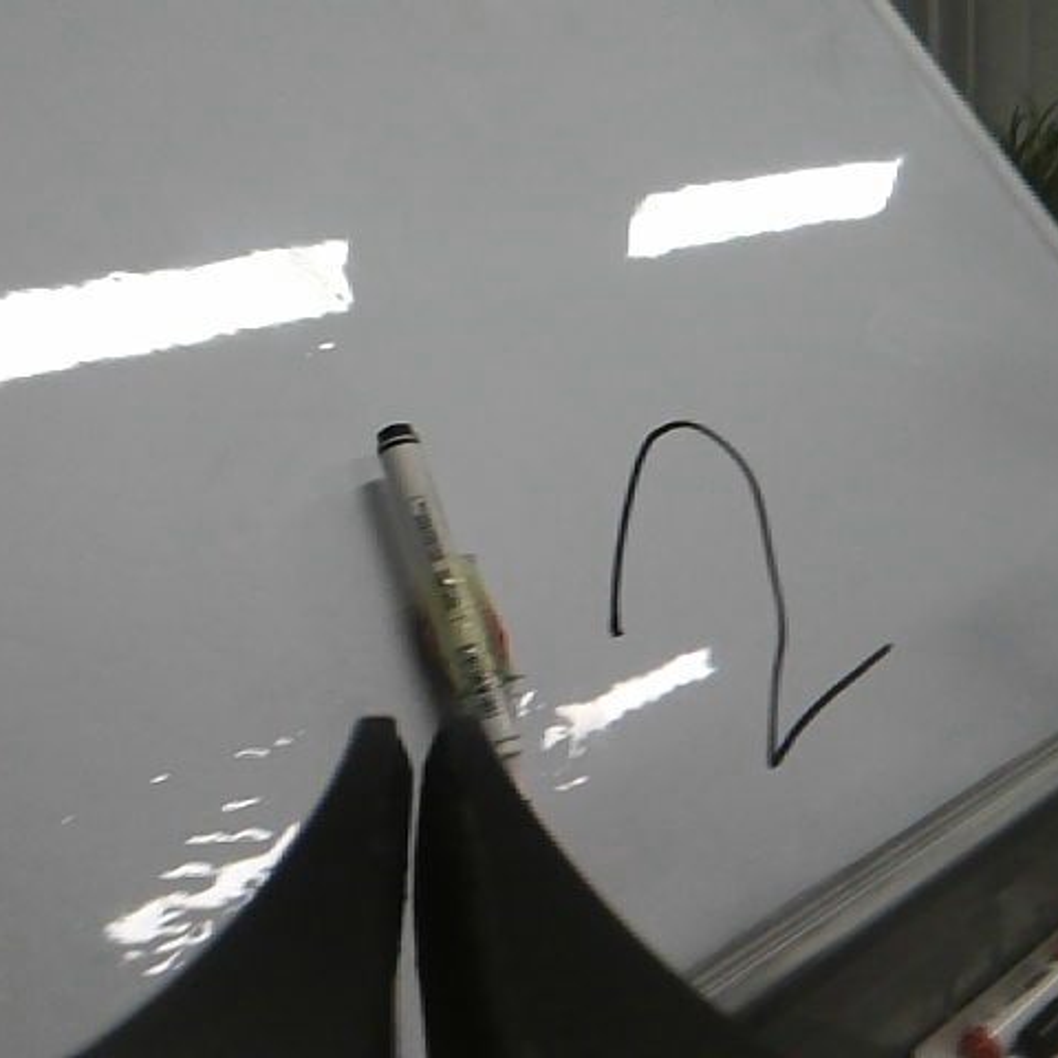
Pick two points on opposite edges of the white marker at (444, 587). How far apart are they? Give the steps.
True size ≈ 11.6 cm
Edges: (378, 435), (517, 755)
Apparent size = √((517 − 378)² + (755 − 435)²) = 349 px
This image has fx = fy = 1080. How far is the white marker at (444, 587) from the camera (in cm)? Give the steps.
Depth = focal length × true size / apparent size = 1080 × 11.6 / 349 = 35.9 cm
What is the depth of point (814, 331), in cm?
52.8
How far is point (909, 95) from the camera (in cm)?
67.3
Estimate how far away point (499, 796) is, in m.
0.10
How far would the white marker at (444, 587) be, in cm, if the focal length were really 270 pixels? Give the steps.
Depth = focal length × true size / apparent size = 270 × 11.6 / 349 = 9.0 cm
